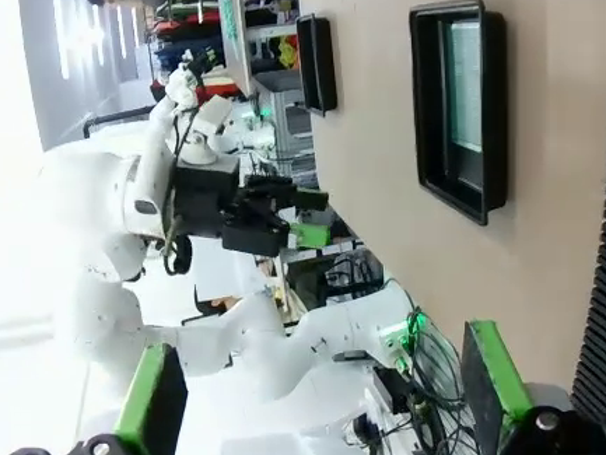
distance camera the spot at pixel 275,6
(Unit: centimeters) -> The camera is 315.1 cm from the spot at pixel 275,6.
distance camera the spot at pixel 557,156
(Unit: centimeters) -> The camera is 33.9 cm from the spot at pixel 557,156.
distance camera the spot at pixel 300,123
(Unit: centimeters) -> The camera is 270.7 cm from the spot at pixel 300,123.
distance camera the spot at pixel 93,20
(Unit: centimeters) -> The camera is 570.1 cm from the spot at pixel 93,20.
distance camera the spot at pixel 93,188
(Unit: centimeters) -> The camera is 51.3 cm from the spot at pixel 93,188.
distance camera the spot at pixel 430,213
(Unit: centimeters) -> The camera is 59.4 cm from the spot at pixel 430,213.
